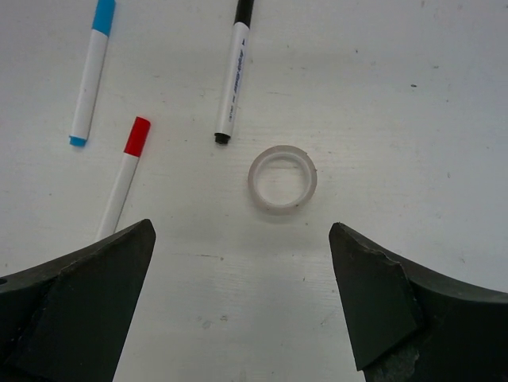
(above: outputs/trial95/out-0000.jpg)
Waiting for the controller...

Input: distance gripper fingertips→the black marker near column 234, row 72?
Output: 14.2 centimeters in a straight line.
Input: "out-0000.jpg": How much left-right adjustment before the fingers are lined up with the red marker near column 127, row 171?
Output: Roughly 9.5 centimeters to the left.
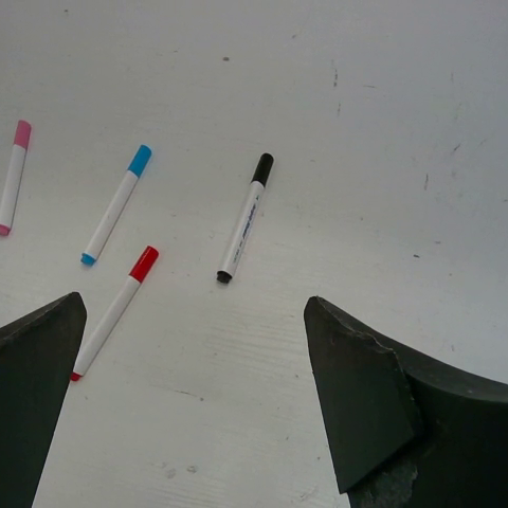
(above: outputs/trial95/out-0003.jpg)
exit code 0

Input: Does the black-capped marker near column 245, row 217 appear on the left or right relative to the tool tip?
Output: My answer: right.
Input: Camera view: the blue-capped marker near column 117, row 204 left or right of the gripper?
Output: From what I can see, left.
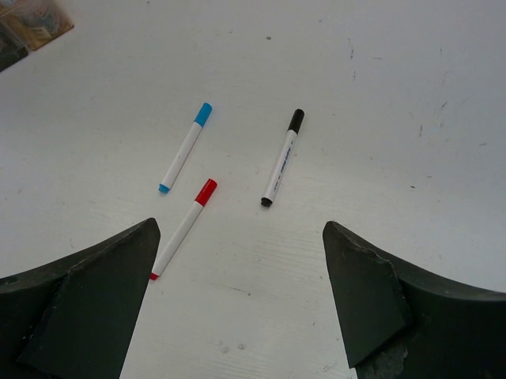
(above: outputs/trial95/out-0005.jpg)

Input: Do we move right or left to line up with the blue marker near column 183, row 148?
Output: For the blue marker near column 183, row 148, it's left.
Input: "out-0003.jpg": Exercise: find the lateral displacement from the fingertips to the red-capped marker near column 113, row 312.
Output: Something like 7.4 centimeters to the left.
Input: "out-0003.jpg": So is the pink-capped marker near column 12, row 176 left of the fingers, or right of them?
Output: For the pink-capped marker near column 12, row 176, it's left.
